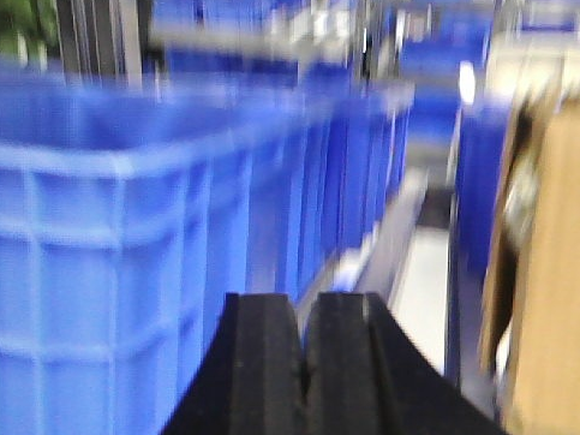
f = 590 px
How far off is the surface at column 500, row 209 from whoever took this picture?
Options: 276.1 cm | 63.7 cm | 132.6 cm | 30.6 cm
-> 30.6 cm
How far off is the surface at column 552, row 431 from whoever took this picture?
Options: 62.7 cm | 30.3 cm
-> 30.3 cm
How far off is the surface at column 207, row 316 from whoever took this picture?
Options: 98.3 cm | 18.5 cm | 32.3 cm | 56.4 cm
-> 32.3 cm
How far off is the surface at column 344, row 392 from whoever took this picture?
Options: 4.3 cm | 8.8 cm
-> 8.8 cm
How far off is the surface at column 107, row 311 from whoever took this picture?
Options: 41.8 cm | 23.9 cm
-> 23.9 cm
How far off is the surface at column 358, row 308 from whoever took this picture?
Options: 23.4 cm | 10.9 cm
-> 10.9 cm
Need depth of the surface at column 28, row 410 from the camera.
Options: 25.1 cm | 17.2 cm
-> 25.1 cm
